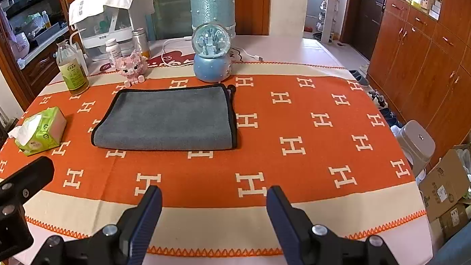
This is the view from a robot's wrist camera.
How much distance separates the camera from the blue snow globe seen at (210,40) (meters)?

Maybe 0.471 m.

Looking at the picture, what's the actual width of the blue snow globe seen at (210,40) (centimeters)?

Just about 8.2 cm.

